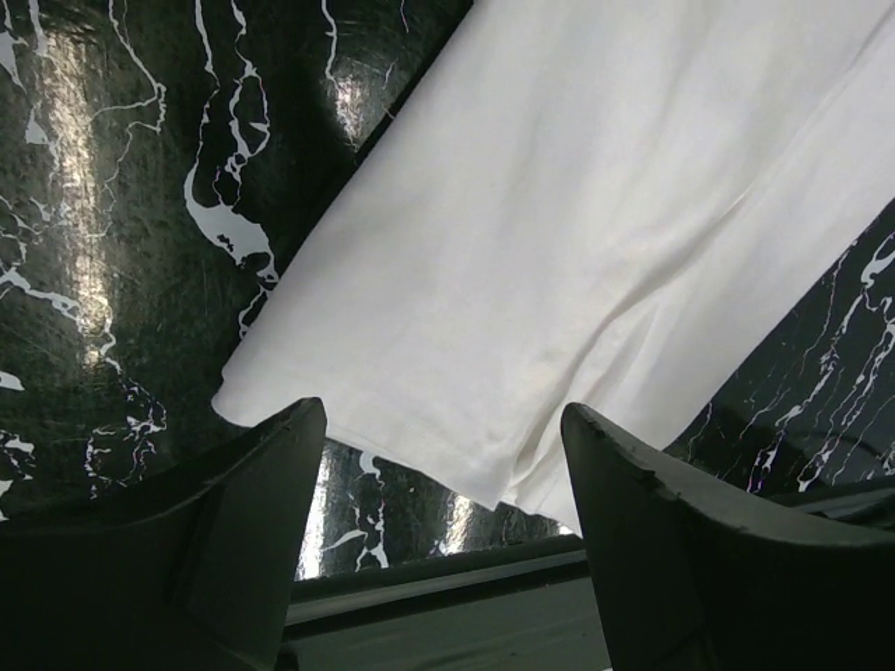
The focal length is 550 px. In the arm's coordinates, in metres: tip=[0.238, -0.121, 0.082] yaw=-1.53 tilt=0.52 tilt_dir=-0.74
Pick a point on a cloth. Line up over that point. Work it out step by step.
Cloth: pixel (613, 185)
Going straight down, the gripper lands at: (373, 304)
Gap right in the picture ≈ 0.102 m
Gap up in the picture ≈ 0.039 m
Picture right, in the arm's axes = (cos(yaw), sin(yaw)) = (cos(-1.53), sin(-1.53)) = (0.041, -0.999)
Picture up, in the arm's axes = (-sin(yaw), cos(yaw)) = (0.999, 0.041)
Move = gap right · picture right + gap up · picture up = 0.102 · (0.041, -0.999) + 0.039 · (0.999, 0.041) = (0.043, -0.100) m
New position = tip + move = (0.238, -0.121) + (0.043, -0.100) = (0.281, -0.221) m
Distance to move = √(0.043² + (-0.100)²) = 0.109 m
Lined up before the move (within 0.02 m)? 0.109 ≥ 0.02, so no
